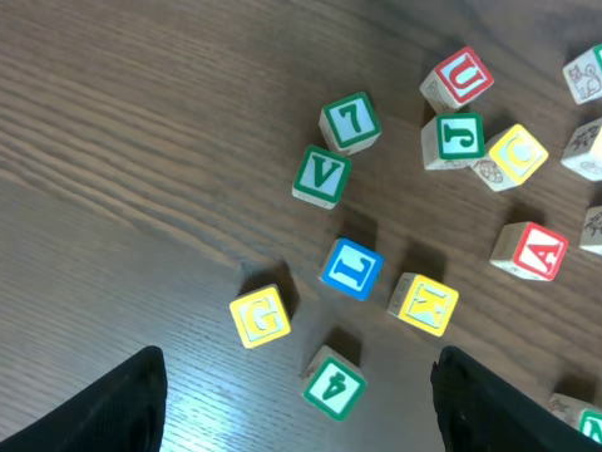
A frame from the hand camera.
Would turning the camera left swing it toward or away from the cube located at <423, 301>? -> away from
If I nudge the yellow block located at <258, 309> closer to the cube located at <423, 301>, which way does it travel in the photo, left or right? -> right
